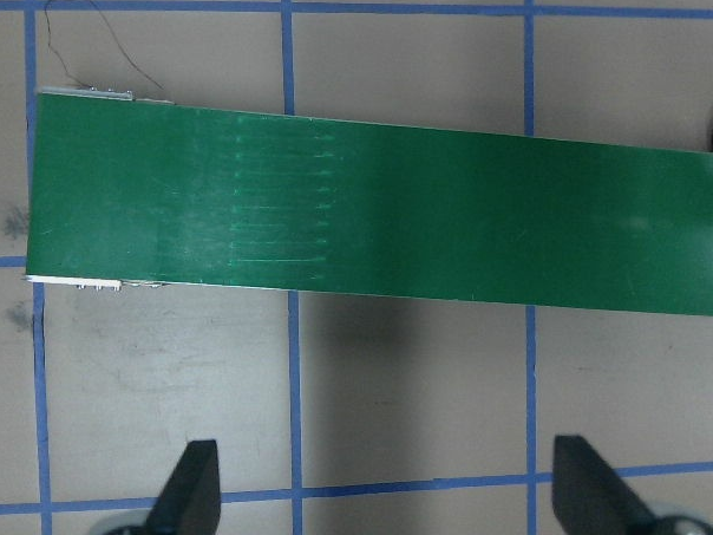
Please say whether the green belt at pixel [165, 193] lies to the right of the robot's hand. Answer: nope
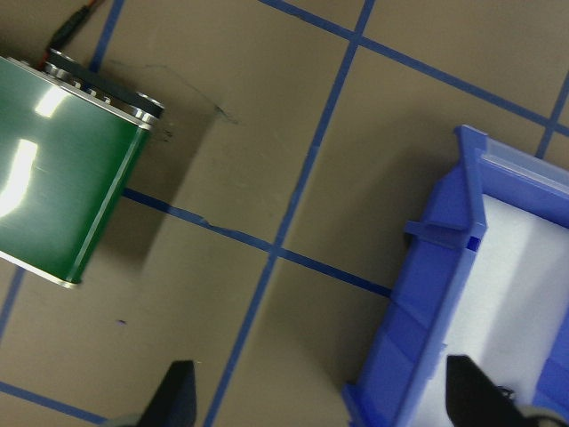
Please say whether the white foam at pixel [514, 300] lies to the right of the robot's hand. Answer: yep
